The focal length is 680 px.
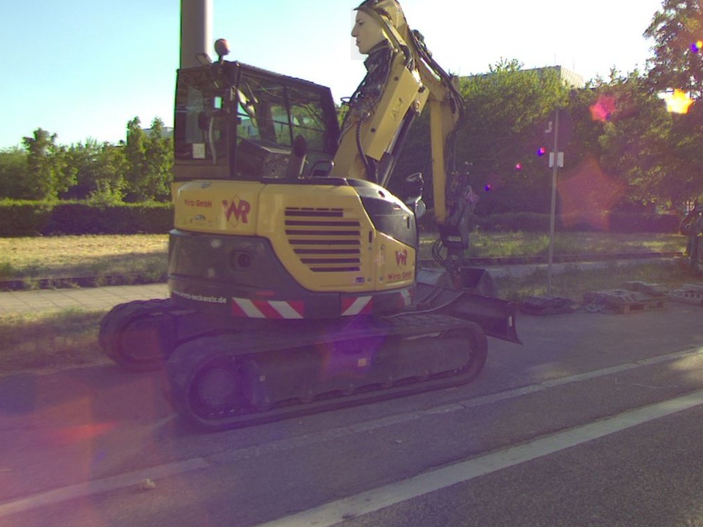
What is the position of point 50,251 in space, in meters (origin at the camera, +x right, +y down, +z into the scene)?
(-5.91, -0.25, 14.30)

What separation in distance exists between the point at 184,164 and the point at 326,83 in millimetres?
1484

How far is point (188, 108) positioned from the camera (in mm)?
6011

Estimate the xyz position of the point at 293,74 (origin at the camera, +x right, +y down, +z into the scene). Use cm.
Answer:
(-51, -162, 604)

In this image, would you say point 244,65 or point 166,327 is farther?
point 166,327

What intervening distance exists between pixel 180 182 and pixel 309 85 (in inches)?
54.6

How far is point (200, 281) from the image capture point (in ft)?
18.2

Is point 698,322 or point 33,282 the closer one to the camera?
point 698,322

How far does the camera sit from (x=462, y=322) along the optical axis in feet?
23.0

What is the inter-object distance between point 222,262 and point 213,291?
230mm

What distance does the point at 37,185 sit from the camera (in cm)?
5780

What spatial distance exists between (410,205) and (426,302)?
130 cm

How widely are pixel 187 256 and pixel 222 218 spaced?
0.48 metres

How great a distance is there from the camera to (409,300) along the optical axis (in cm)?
677

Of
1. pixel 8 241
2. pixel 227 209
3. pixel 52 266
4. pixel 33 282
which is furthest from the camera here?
pixel 8 241

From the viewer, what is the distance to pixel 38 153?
5692 cm

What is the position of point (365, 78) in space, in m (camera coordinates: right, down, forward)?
(0.14, -1.69, 6.39)

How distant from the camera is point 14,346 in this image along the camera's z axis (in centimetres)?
711

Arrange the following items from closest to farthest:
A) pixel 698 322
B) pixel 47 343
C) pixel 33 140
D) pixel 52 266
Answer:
pixel 47 343
pixel 698 322
pixel 52 266
pixel 33 140

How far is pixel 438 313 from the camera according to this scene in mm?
6855

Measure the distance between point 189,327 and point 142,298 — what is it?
580mm

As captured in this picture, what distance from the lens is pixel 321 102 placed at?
6447 mm

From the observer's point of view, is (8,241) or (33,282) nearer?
(33,282)
